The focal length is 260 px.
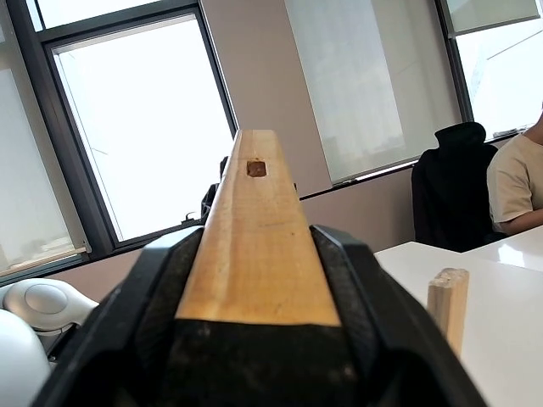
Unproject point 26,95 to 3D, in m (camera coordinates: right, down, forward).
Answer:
(-1.163, -0.594, 1.225)

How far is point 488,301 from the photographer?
499 mm

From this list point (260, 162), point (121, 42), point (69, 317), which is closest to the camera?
point (260, 162)

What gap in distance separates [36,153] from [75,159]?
172 millimetres

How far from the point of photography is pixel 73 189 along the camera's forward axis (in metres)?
1.300

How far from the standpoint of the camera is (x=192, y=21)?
1.363 metres

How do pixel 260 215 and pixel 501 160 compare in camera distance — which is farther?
pixel 501 160

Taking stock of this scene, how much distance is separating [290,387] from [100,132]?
1.607 metres

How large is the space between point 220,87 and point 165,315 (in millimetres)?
1529

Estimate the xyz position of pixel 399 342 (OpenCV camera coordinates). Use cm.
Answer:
(2.6, 2.5, 5.1)

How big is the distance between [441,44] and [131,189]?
201.8 cm

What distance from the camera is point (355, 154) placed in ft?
5.084

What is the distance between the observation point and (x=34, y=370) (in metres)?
0.205

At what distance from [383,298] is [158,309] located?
5.4cm

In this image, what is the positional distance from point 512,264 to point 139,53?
172.6 centimetres

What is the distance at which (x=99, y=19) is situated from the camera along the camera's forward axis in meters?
1.264

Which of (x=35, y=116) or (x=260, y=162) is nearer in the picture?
(x=260, y=162)

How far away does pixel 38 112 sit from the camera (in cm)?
124.4

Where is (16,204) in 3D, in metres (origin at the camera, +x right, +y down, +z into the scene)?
(-1.218, -0.064, 1.240)

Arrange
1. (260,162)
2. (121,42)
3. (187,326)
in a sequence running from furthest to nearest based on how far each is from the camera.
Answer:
(121,42) > (260,162) > (187,326)

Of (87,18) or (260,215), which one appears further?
(87,18)

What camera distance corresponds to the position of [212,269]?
0.078 m

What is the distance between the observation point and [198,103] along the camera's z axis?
1.388 metres
